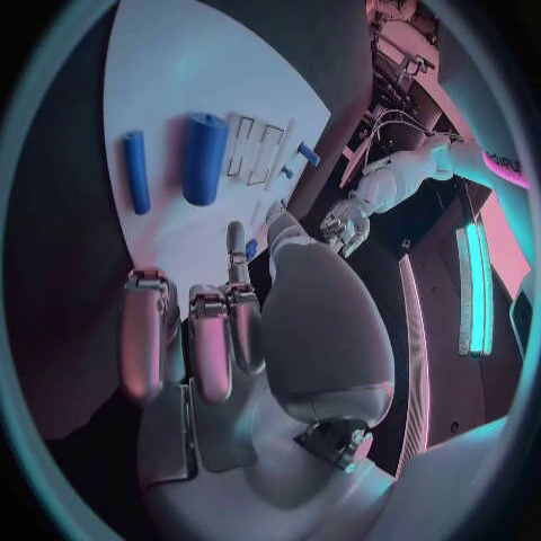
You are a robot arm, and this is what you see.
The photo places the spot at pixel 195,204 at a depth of 12.3 cm.
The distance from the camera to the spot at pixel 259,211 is 30.1 cm.
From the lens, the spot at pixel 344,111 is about 30.6 cm away.
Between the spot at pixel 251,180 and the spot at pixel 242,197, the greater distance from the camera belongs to the spot at pixel 242,197.
